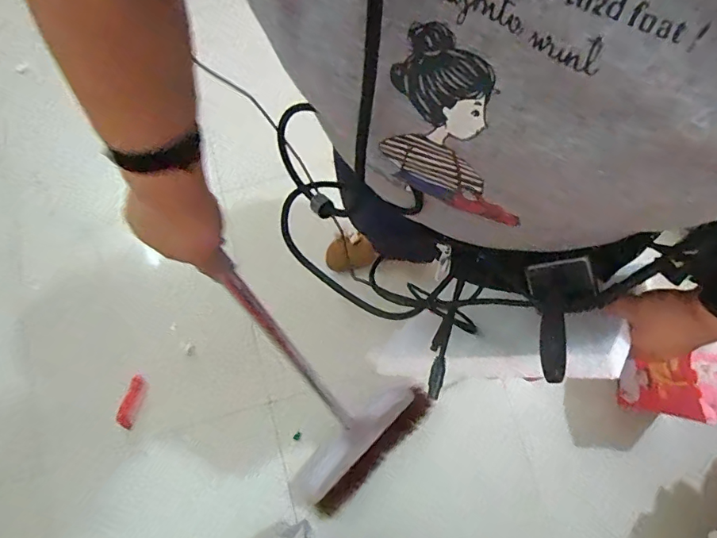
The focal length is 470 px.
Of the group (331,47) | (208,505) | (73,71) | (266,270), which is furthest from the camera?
(208,505)

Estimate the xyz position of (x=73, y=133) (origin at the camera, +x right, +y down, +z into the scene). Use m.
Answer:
(-0.964, -0.462, 1.708)

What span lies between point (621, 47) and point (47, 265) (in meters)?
1.71

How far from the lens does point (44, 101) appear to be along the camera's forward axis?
5.432 ft

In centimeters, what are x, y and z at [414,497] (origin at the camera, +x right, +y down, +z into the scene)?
(16.4, 65.6, 134.0)

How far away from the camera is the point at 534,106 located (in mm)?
184

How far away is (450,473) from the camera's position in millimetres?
1358

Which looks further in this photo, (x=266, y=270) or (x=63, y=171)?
(x=63, y=171)

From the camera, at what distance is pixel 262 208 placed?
114.6 centimetres

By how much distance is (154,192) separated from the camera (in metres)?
0.45

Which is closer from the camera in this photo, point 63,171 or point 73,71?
point 73,71

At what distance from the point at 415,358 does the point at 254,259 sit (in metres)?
0.63

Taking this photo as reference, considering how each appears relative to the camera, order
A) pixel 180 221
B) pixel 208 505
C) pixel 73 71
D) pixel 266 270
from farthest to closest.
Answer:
pixel 208 505 > pixel 266 270 > pixel 180 221 > pixel 73 71

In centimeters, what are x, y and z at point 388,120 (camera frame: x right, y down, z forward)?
(1.5, -7.0, 22.0)

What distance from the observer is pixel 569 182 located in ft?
0.67

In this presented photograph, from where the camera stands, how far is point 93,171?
159.5cm

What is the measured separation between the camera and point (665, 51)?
5.96 inches

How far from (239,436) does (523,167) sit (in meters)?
1.34

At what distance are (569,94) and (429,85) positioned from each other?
5.8 centimetres

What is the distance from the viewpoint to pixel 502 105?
19.1cm

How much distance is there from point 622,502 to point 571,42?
4.519ft

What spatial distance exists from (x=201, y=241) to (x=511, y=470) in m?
1.18

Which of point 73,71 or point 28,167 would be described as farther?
point 28,167
